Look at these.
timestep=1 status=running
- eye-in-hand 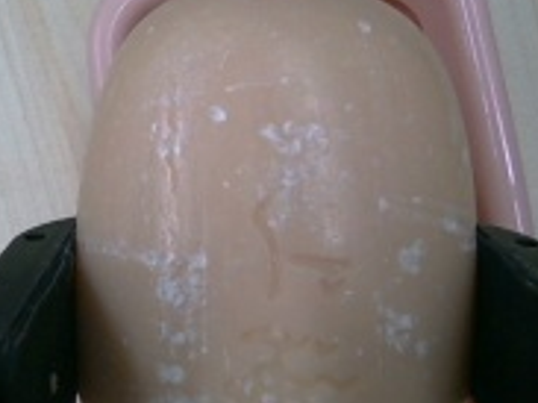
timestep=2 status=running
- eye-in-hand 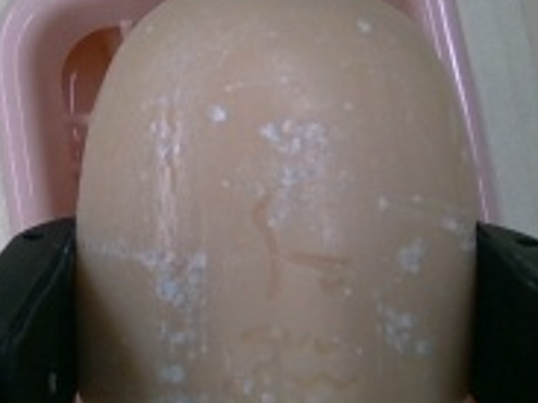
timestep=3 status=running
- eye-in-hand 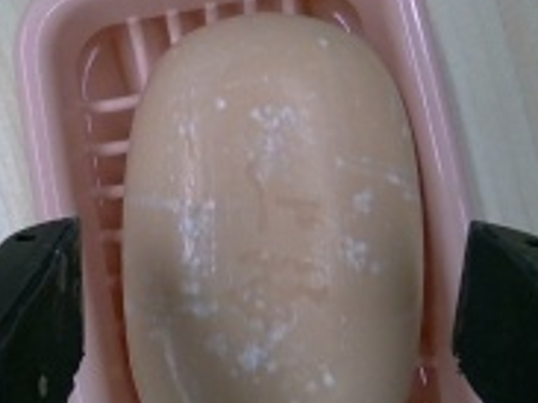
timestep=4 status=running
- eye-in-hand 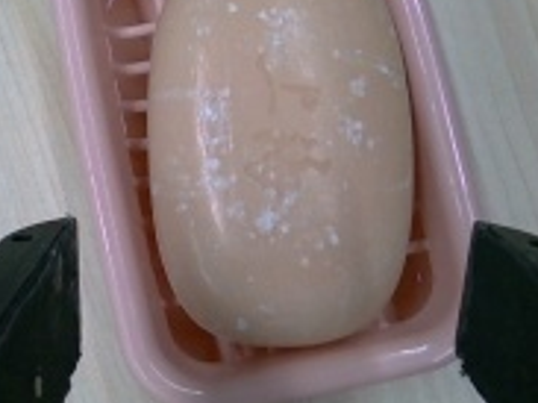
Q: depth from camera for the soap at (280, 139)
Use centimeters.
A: 13.3 cm
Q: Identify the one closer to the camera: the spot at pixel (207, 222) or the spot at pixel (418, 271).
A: The spot at pixel (207, 222)
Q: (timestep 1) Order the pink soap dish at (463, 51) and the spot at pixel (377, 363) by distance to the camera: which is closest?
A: The spot at pixel (377, 363)
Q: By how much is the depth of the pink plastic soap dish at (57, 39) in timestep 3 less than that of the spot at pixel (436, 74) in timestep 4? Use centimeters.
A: 2.4 cm
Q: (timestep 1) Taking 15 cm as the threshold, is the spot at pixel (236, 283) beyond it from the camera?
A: No
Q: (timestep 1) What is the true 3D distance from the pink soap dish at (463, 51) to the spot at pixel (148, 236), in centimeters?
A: 9.3 cm
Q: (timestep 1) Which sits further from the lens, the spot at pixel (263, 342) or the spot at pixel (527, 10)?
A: The spot at pixel (527, 10)
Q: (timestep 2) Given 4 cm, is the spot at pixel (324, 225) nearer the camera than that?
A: No
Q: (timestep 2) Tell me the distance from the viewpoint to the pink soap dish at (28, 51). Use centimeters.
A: 11.0 cm
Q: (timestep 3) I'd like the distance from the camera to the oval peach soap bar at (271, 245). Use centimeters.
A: 11.4 cm
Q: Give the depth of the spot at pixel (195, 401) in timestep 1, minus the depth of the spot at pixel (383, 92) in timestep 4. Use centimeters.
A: -7.0 cm
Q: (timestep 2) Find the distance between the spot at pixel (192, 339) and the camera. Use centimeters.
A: 7.0 cm
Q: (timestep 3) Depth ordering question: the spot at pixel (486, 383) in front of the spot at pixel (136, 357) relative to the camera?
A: Yes
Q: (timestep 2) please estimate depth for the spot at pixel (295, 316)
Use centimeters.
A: 6.9 cm
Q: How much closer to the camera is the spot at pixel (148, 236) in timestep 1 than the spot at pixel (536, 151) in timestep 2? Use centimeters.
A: 8.3 cm
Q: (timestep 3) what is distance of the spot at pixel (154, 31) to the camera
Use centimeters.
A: 13.4 cm
